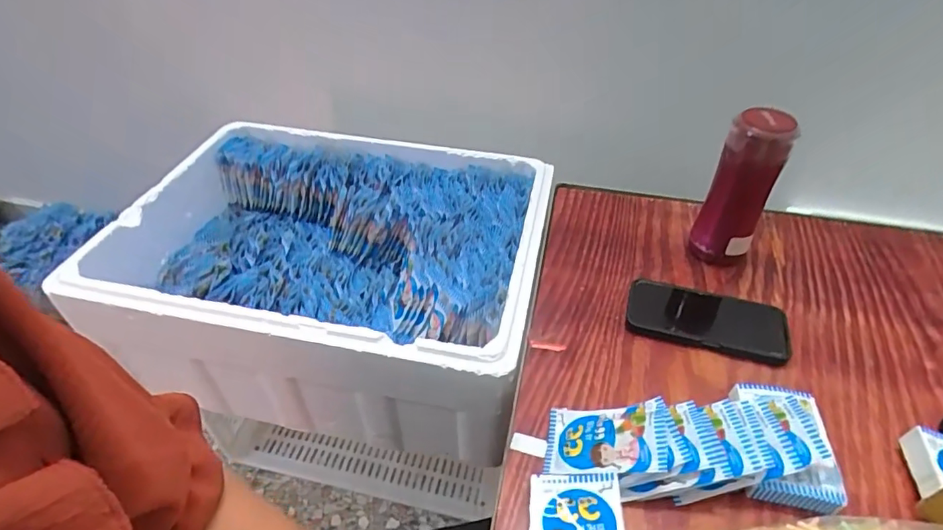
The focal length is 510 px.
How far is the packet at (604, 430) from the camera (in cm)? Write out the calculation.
Endpoints: (547, 435), (663, 435)
Real size: about 10.2 cm
Apparent size = 663 - 547 = 116 px
Depth = focal length * real size / apparent size = 510 * 10.2 / 116 = 44.8 cm
